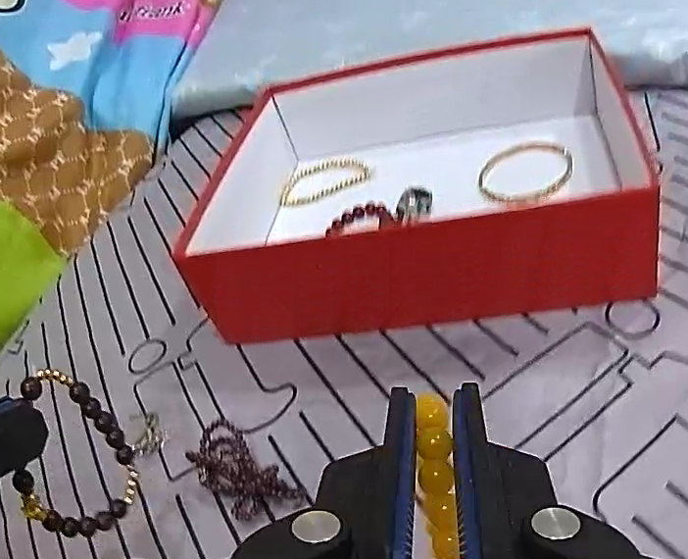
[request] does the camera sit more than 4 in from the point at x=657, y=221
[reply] Yep.
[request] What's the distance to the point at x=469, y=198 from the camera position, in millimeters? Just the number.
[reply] 356
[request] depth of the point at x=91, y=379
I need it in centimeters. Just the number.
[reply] 35.1
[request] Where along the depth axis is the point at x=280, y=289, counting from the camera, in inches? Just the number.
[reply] 11.5
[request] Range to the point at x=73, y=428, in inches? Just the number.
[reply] 12.8
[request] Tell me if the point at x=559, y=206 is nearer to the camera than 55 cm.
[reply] Yep.
